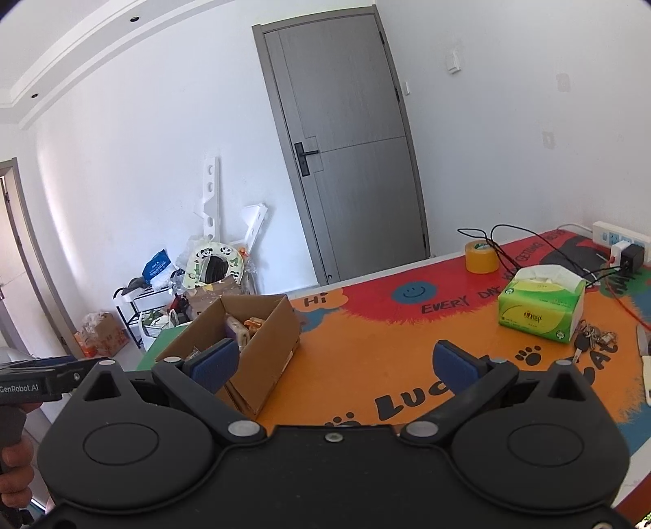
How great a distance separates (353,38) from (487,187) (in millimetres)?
1423

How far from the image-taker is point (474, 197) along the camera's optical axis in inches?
51.96

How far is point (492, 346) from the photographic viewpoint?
1.341 ft

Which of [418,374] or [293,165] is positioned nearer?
[418,374]

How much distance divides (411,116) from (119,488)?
2.136 meters

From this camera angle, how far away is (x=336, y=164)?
1.984 m

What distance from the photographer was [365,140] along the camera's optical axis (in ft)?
6.366

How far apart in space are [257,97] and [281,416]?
6.496 feet

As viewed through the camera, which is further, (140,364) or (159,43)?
(159,43)

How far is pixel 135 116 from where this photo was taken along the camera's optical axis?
66.01 inches

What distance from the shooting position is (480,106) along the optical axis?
100.2cm

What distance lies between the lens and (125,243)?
6.608 feet

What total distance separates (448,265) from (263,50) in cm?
190.0

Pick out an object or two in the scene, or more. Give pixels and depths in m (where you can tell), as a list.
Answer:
- green tissue box [541, 307]: 0.365 m
- white power strip [621, 238]
- yellow tape roll [482, 256]: 0.603 m

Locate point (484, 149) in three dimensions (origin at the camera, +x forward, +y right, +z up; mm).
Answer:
(1095, 630, 497)

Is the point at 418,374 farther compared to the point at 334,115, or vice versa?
the point at 334,115

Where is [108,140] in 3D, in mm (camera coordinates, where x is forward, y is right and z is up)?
(1703, -1734, 984)

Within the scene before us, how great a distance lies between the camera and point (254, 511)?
3.5 cm
